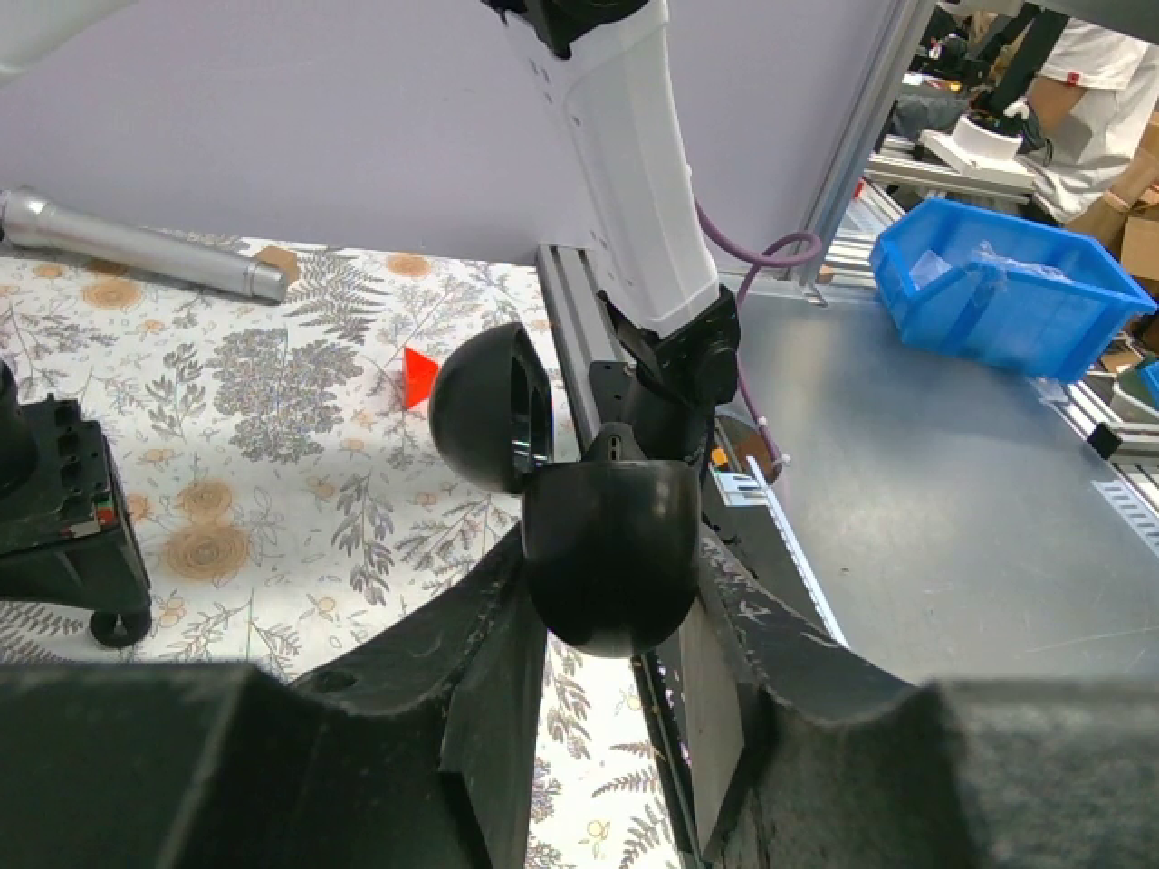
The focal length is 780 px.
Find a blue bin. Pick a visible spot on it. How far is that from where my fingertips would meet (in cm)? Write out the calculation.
Where the fingertips would meet: pixel (611, 541), depth ≈ 14.9 cm
Blue bin: pixel (1027, 306), depth ≈ 77.3 cm
Ahead = object depth - fingertip depth = 77.3 - 14.9 = 62.4 cm
Right of the fingertips ≈ 40.6 cm
Down from the fingertips ≈ -15.5 cm
Distance = √(ahead² + right² + down²) = √(62.4² + 40.6² + (-15.5)²) = 76.0 cm
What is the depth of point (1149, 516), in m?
0.682
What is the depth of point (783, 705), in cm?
6.3
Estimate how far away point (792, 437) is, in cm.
65.0
